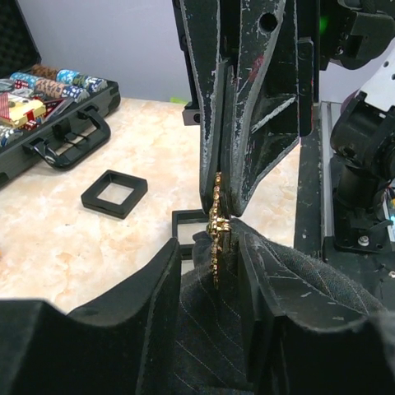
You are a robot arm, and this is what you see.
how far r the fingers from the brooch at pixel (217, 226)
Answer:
0.9 inches.
